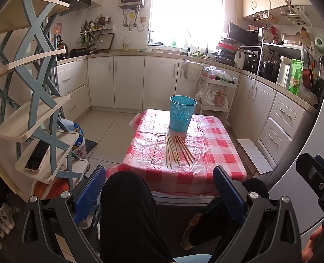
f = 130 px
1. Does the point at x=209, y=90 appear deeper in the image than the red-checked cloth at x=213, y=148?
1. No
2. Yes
2. Yes
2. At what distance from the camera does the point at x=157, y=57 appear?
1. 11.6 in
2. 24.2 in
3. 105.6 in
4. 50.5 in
4. 50.5 in
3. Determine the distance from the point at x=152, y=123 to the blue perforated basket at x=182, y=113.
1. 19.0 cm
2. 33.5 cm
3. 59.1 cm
1. 19.0 cm
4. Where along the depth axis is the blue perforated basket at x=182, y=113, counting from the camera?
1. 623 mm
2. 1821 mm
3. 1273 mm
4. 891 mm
1. 623 mm
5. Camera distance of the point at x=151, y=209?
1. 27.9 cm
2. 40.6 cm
1. 27.9 cm
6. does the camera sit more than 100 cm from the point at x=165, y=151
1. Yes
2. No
2. No
